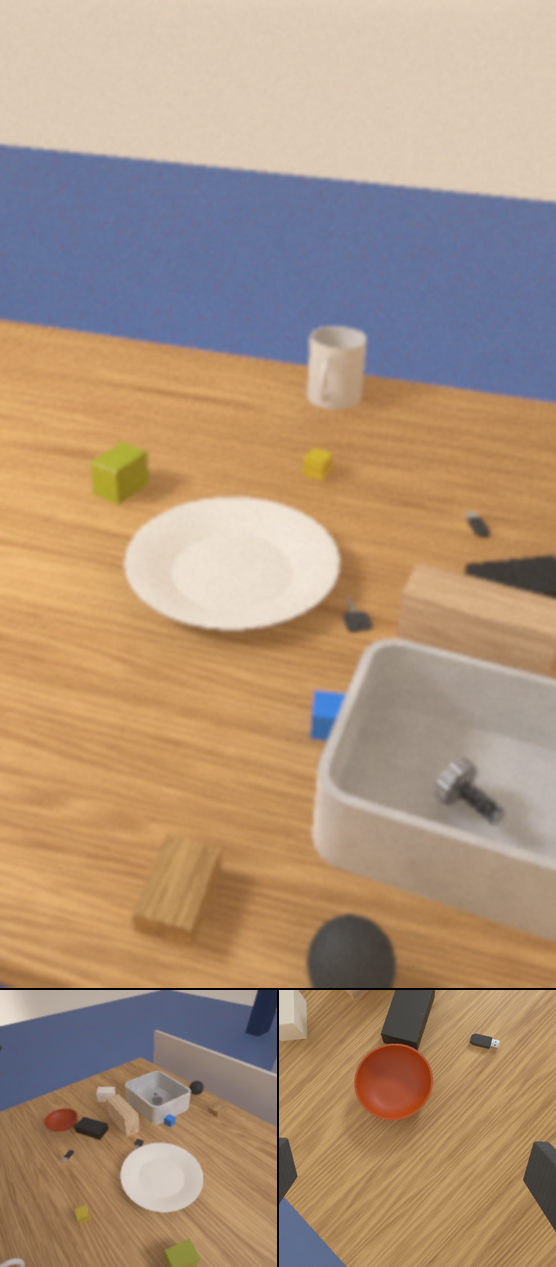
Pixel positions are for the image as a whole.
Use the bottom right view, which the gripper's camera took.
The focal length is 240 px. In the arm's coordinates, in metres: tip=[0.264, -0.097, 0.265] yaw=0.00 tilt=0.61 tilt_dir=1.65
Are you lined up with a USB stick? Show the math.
USB stick: pixel (484, 1042)
Where the gripper would land if lowered straight down: (420, 1164)
Error right in the image: about 0.096 m
Error up in the image: about 0.188 m
Image right, in the arm's axes = (cos(yaw), sin(yaw)) = (cos(0.00), sin(0.00)) = (1.000, 0.000)
Image up, in the arm's axes = (-sin(yaw), cos(yaw)) = (0.000, 1.000)
Move = error right * image right + error up * image up = 0.096 * (1.000, 0.000) + 0.188 * (0.000, 1.000) = (0.096, 0.188) m
Goal = tip + move = (0.264, -0.097) + (0.096, 0.188) = (0.360, 0.091) m
Distance to move = sqrt(0.096^2 + 0.188^2) = 0.211 m
Lined up (within 0.02 m)? 0.211 >= 0.02, so no
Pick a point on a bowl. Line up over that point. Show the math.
Bowl: pixel (393, 1082)
Where the gripper would land if lowered straight down: (420, 1164)
Error right in the image: about -0.043 m
Error up in the image: about 0.127 m
Image right, in the arm's axes = (cos(yaw), sin(yaw)) = (cos(0.00), sin(0.00)) = (1.000, 0.000)
Image up, in the arm's axes = (-sin(yaw), cos(yaw)) = (0.000, 1.000)
Move = error right * image right + error up * image up = -0.043 * (1.000, 0.000) + 0.127 * (0.000, 1.000) = (-0.043, 0.127) m
Goal = tip + move = (0.264, -0.097) + (-0.043, 0.127) = (0.221, 0.030) m
Distance to move = sqrt((-0.043)^2 + 0.127^2) = 0.134 m
Already lined up (within 0.02 m)? 0.134 >= 0.02, so no
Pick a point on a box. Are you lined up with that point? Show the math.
Box: pixel (408, 1012)
Where the gripper would land if lowered straight down: (420, 1164)
Error right in the image: about -0.018 m
Error up in the image: about 0.224 m
Image right, in the arm's axes = (cos(yaw), sin(yaw)) = (cos(0.00), sin(0.00)) = (1.000, 0.000)
Image up, in the arm's axes = (-sin(yaw), cos(yaw)) = (0.000, 1.000)
Move = error right * image right + error up * image up = -0.018 * (1.000, 0.000) + 0.224 * (0.000, 1.000) = (-0.018, 0.224) m
Goal = tip + move = (0.264, -0.097) + (-0.018, 0.224) = (0.246, 0.127) m
Distance to move = sqrt((-0.018)^2 + 0.224^2) = 0.225 m
Lined up (within 0.02 m)? 0.225 >= 0.02, so no
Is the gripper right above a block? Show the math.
Block: pixel (286, 1012)
Where the gripper would land if lowered straight down: (420, 1164)
Error right in the image: about -0.200 m
Error up in the image: about 0.221 m
Image right, in the arm's axes = (cos(yaw), sin(yaw)) = (cos(0.00), sin(0.00)) = (1.000, 0.000)
Image up, in the arm's axes = (-sin(yaw), cos(yaw)) = (0.000, 1.000)
Move = error right * image right + error up * image up = -0.200 * (1.000, 0.000) + 0.221 * (0.000, 1.000) = (-0.200, 0.221) m
Goal = tip + move = (0.264, -0.097) + (-0.200, 0.221) = (0.064, 0.124) m
Distance to move = sqrt((-0.200)^2 + 0.221^2) = 0.298 m
Lined up (within 0.02 m)? 0.298 >= 0.02, so no
